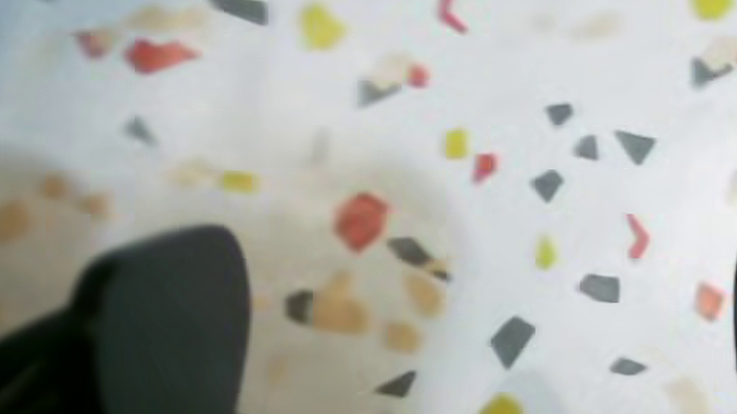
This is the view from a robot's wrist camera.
Give me the range from the camera to pixel [627, 220]. (Unit: inches) Leave out the unit.
7.2
Give me the range from the camera to pixel [447, 141]. (Unit: inches) Leave out the unit.
7.7
Give me the range from the camera to pixel [10, 222]. (Unit: inches) Leave out the unit.
7.8
